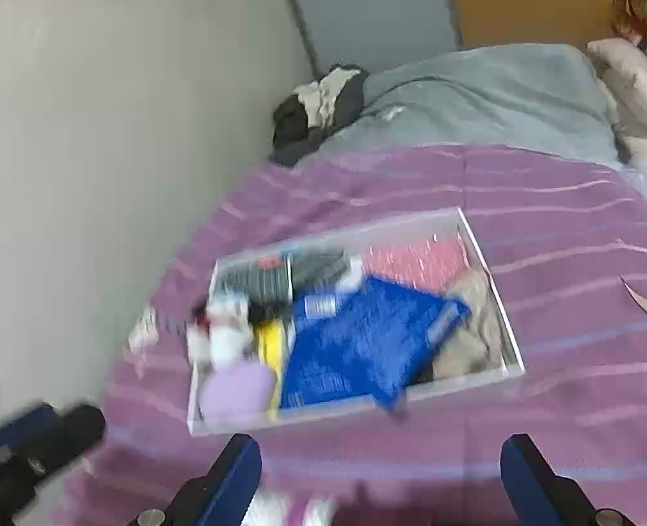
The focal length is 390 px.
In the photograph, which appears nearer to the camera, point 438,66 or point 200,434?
point 200,434

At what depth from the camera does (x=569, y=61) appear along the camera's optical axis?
0.65 m

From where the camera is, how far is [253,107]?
884 millimetres

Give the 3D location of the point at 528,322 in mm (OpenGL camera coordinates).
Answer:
(170, -45, -295)

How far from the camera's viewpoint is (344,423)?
0.26 meters

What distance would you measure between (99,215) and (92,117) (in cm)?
15.5

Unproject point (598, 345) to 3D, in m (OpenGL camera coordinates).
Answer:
(0.209, -0.056, -0.242)

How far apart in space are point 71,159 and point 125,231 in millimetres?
152

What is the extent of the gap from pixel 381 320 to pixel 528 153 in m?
0.33

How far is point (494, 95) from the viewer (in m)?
0.67

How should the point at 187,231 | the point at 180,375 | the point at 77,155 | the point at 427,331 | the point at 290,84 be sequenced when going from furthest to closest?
the point at 290,84
the point at 187,231
the point at 77,155
the point at 180,375
the point at 427,331

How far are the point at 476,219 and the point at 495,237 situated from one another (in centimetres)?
3.3

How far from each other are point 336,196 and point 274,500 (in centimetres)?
35.8

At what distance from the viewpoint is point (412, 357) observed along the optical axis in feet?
0.86

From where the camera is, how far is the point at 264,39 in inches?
35.70

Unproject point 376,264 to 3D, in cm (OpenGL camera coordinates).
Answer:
(5.2, -0.1, -38.4)

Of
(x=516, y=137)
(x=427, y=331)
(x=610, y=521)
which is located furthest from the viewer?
(x=516, y=137)

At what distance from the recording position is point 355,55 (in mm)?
1062

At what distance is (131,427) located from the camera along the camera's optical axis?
29.5 centimetres

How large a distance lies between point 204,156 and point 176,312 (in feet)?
1.45

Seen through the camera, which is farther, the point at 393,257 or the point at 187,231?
the point at 187,231

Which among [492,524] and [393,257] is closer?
[492,524]

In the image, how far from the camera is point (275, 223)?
46.4cm
